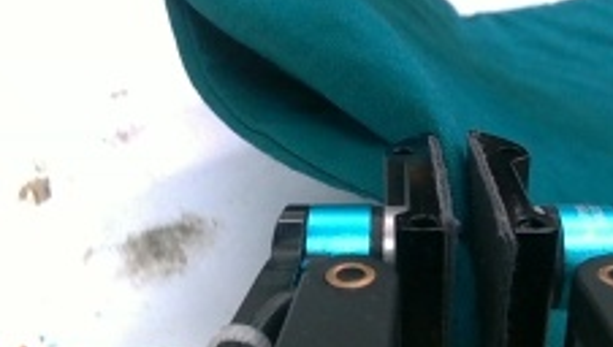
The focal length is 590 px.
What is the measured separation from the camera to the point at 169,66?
322 millimetres

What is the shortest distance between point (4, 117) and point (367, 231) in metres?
0.257

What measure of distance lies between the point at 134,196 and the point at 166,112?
5.9cm

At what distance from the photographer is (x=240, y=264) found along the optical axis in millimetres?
211

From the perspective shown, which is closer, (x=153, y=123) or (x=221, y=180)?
(x=221, y=180)

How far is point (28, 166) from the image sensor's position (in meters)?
0.264

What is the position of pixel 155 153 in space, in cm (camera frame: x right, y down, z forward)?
(-6.3, -0.9, 26.5)

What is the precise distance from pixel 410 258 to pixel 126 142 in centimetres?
21.4

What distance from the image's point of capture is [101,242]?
0.226 meters

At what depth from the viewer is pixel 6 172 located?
262mm

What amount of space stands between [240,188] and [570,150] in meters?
0.136

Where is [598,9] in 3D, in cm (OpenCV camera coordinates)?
(17.0, -9.7, 32.4)

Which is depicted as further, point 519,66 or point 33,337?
point 519,66

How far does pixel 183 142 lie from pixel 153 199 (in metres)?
0.037

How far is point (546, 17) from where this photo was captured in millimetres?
320

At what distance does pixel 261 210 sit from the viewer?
231 millimetres

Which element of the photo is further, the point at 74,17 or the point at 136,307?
the point at 74,17

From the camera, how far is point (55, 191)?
250mm

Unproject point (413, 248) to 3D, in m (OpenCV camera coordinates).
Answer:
(0.015, 0.010, 0.080)

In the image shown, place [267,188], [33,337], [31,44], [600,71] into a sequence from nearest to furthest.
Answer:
1. [33,337]
2. [267,188]
3. [600,71]
4. [31,44]

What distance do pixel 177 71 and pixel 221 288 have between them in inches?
5.96

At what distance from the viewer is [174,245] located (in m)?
0.221

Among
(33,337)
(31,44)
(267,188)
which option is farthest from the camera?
(31,44)
